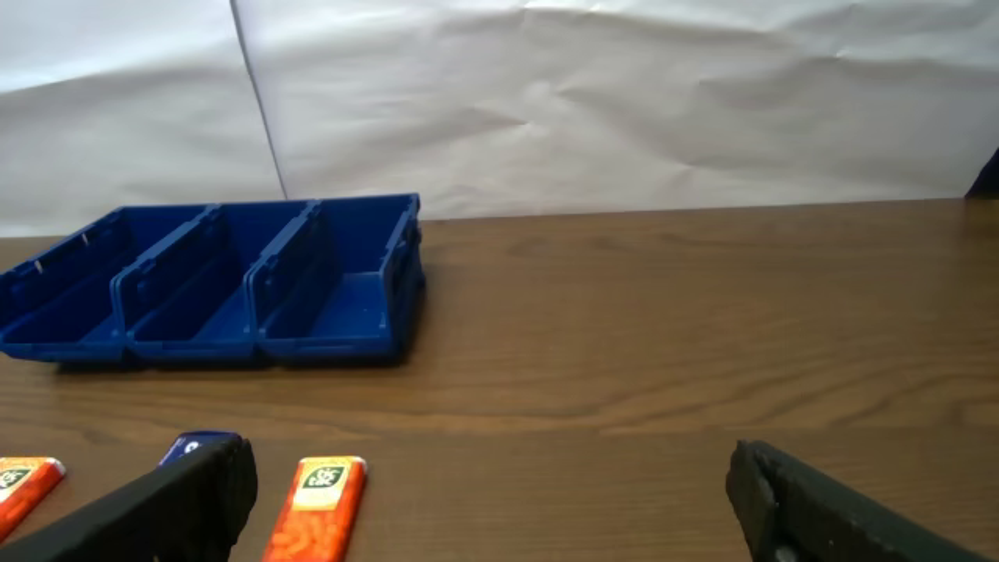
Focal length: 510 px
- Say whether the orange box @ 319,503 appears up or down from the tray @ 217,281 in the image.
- Down.
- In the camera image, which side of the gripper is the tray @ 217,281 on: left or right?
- Left.
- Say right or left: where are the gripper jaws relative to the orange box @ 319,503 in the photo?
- Right.
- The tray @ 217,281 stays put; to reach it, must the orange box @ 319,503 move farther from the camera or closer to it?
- Farther.
